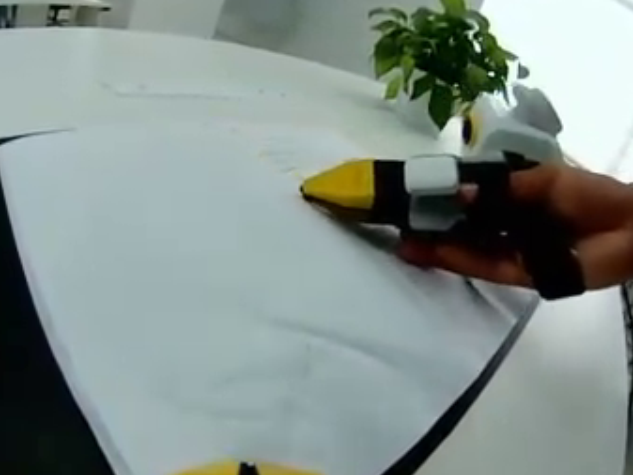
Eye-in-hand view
- Tell me how far into the scene the plant at (446, 40) sits, measured from the camera. (Unit: inches)
- 31.7 inches
- Is the spot at pixel (25, 352) nearer the camera than the spot at pixel (292, 194) is?
- yes
- What's the distance from my viewpoint to the spot at pixel (168, 286) in inches?
- 6.6 inches
- Kindly provide the distance between the spot at pixel (292, 194) and the plant at (446, 40). (Unit: inches)
- 29.5 inches
- How far into the scene is the spot at pixel (239, 32), counting from the camera in inches?
- 126.5 inches
- Please report the distance between the lens and the spot at pixel (524, 472). (Unit: inches)
- 6.4 inches
- how far away is the spot at pixel (192, 162) from the camera in this shot
(Unit: inches)
- 10.8 inches
- Depth of the spot at pixel (404, 387) from the viewer in inches?
- 6.6 inches
